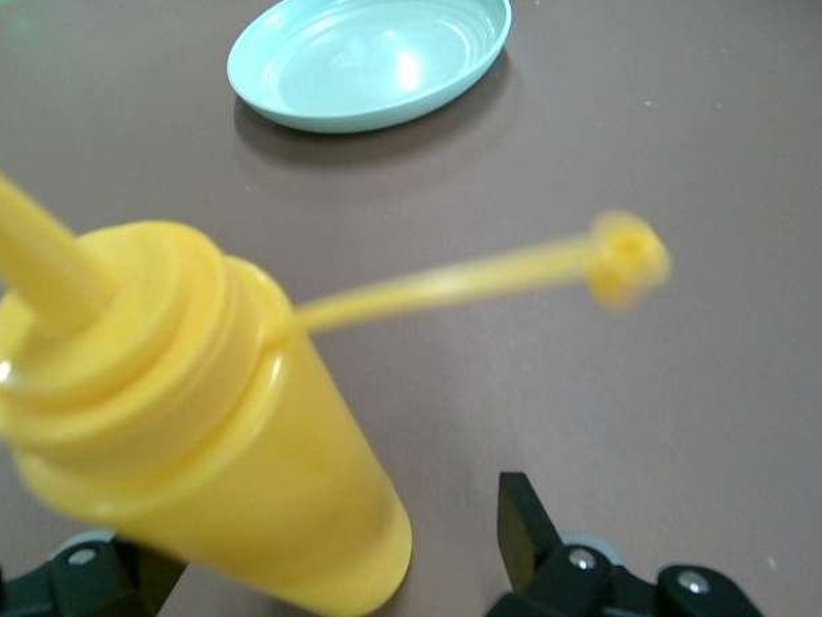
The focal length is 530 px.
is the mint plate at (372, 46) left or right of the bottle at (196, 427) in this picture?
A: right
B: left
A

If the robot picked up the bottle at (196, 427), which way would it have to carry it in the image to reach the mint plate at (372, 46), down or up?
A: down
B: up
B

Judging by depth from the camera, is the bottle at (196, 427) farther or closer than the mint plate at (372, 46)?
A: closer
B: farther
A

